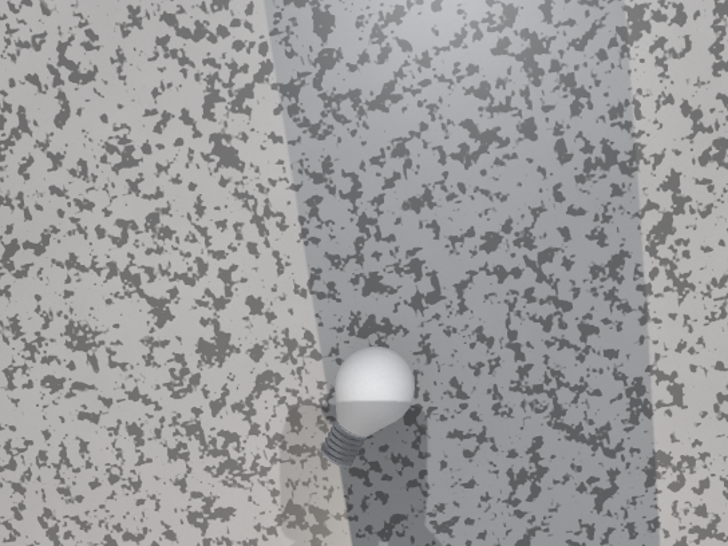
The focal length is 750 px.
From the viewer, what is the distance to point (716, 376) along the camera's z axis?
24.9 centimetres

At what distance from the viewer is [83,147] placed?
25.0 cm

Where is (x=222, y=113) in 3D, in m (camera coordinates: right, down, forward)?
(-0.046, -0.052, 0.245)

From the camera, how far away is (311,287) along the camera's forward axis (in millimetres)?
253

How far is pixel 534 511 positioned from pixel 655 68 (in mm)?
153

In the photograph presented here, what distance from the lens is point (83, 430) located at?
26.6 cm

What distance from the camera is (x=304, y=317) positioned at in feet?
0.835

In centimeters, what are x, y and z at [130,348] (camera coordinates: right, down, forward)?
(-7.9, 2.6, 26.0)

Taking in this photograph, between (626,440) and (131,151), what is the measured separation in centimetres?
19.2

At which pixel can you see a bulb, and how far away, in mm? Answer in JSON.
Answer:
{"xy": [367, 400], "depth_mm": 231}

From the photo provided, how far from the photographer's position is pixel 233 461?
0.868 feet

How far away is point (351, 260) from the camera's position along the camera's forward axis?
0.821ft

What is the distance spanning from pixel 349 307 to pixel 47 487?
0.125 m

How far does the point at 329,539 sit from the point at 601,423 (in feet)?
0.336

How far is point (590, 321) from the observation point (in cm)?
24.8
